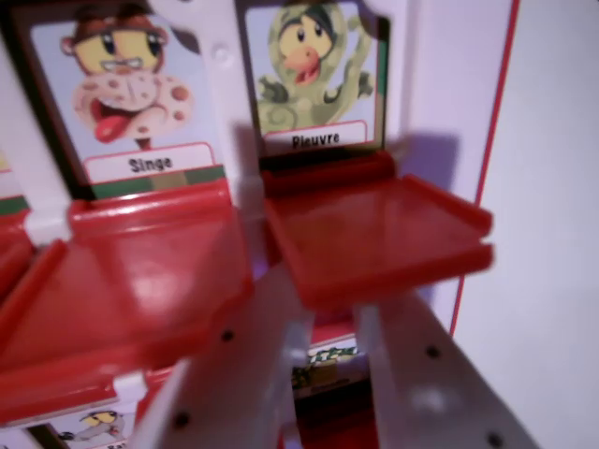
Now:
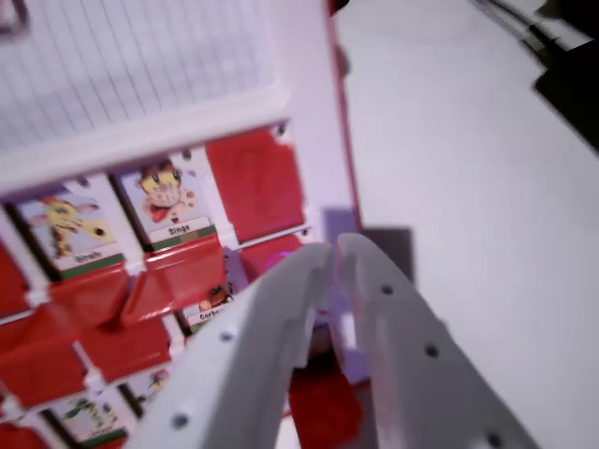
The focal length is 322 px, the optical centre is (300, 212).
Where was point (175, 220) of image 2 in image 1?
[144, 143]
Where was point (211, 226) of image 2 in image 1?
[217, 167]
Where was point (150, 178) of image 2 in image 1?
[95, 37]
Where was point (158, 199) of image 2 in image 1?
[111, 91]
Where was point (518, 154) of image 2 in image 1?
out of view
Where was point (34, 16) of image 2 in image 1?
out of view
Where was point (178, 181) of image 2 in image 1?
[156, 55]
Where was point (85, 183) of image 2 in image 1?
out of view
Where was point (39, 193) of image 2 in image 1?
out of view
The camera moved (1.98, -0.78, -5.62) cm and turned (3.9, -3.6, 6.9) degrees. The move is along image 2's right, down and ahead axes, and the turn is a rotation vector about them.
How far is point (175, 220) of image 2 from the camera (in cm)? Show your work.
In image 1: (144, 143)
Lens distortion: small
Corrected for the turn = (144, 143) rotated by (-3.9, 3.6, -6.9) degrees = (164, 184)
Shift in y = 184 - 220 = -36 px
Pixels from centre = 184 - 212 = -28 px
Depth = (focal length * move down - pixels from centre * move ahead) / shift = (322 * (-0.78) - (-28) * (-5.62)) / (-36) = (-251.16 - 157.36) / (-36) = -408.52 / (-36) = 11.3 cm
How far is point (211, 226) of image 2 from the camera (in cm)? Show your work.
In image 1: (217, 167)
Lens distortion: small
Corrected for the turn = (217, 167) rotated by (-3.9, 3.6, -6.9) degrees = (235, 198)
Shift in y = 198 - 226 = -28 px
Pixels from centre = 198 - 212 = -14 px
Depth = (focal length * move down - pixels from centre * move ahead) / shift = (322 * (-0.78) - (-14) * (-5.62)) / (-28) = (-251.16 - 78.68) / (-28) = -329.84 / (-28) = 11.8 cm
